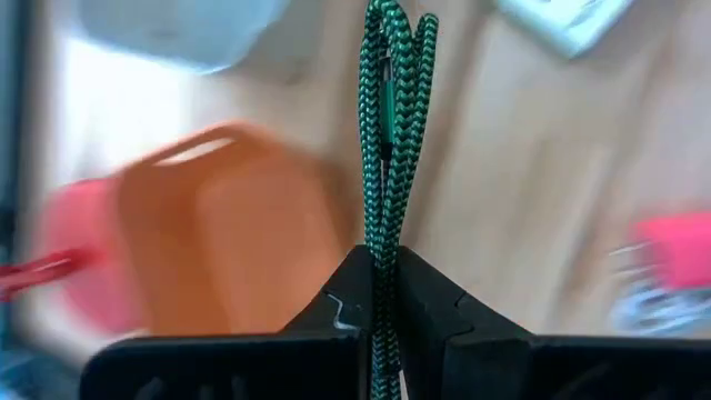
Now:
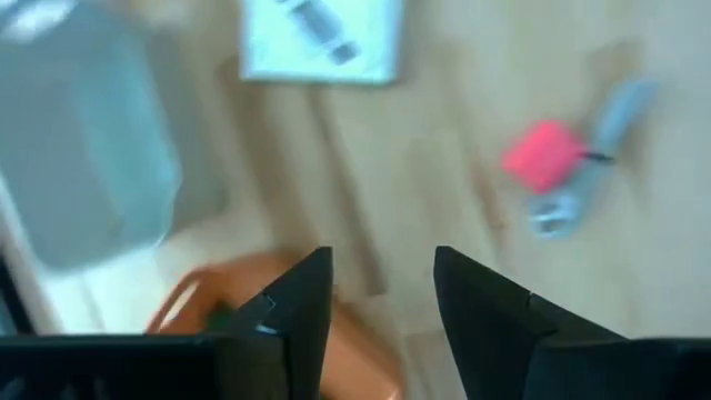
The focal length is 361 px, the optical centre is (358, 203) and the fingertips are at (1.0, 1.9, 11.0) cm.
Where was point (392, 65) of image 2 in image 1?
[603, 35]
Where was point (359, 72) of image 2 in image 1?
[563, 24]
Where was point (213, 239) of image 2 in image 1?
[268, 104]
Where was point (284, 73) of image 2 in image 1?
out of view
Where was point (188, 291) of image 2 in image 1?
[214, 143]
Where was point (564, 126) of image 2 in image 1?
out of view
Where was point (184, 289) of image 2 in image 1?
[212, 139]
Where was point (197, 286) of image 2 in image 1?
[227, 144]
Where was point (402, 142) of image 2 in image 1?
[541, 130]
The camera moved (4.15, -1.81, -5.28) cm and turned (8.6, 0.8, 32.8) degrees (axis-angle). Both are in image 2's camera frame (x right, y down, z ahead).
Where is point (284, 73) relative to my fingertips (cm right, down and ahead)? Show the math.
Same point in image 1: out of view, so can't triangulate
Estimated depth ≈ 27.9 cm
Right of the camera = (x − centre x) × depth ÷ focal length = (284 − 358) × 27.9 ÷ 361 = -5.7 cm
Down from the camera = (y − centre y) × depth ÷ focal length = (73 − 203) × 27.9 ÷ 361 = -10.0 cm
From the fingertips = (right, down, depth) − fingertips = (-5.7, -10.0, 27.9) − (1.0, 1.9, 11.0) = (-6.7, -11.9, 16.9) cm
Is that point where the fingertips would close? no
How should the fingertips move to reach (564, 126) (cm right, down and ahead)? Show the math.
Same point in image 1: out of view, so can't triangulate
Estimated depth ≈ 25.5 cm
Right of the camera ≈ 14.8 cm
Down from the camera ≈ -5.5 cm
From the fingertips = (right, down, depth) − fingertips = (14.8, -5.5, 25.5) − (1.0, 1.9, 11.0) = (13.8, -7.4, 14.5) cm
Is that point where the fingertips would close? no
